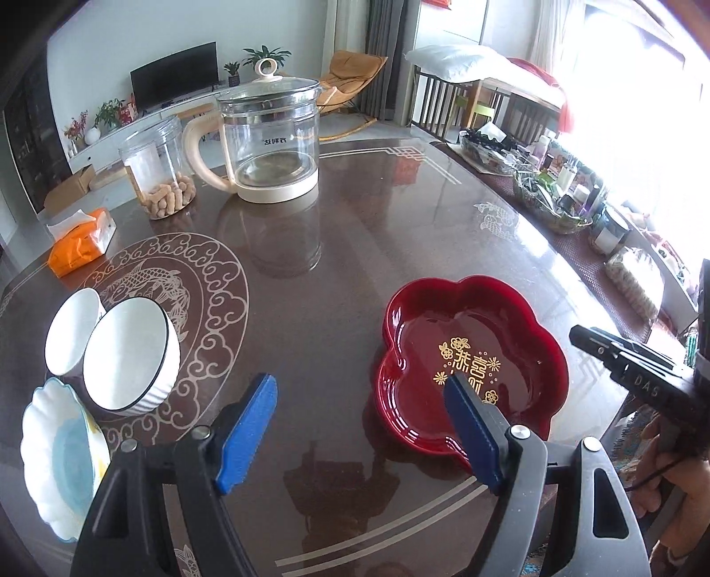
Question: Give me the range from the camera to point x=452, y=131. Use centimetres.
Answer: 169.4 cm

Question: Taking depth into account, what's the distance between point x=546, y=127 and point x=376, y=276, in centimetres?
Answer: 303.7 cm

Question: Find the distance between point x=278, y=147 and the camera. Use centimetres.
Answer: 33.4 cm

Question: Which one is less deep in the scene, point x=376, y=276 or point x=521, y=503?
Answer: point x=521, y=503

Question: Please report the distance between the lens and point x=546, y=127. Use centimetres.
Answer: 185.5 cm

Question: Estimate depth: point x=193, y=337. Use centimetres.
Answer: 24.5 cm

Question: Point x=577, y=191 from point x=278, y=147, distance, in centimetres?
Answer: 81.7 cm

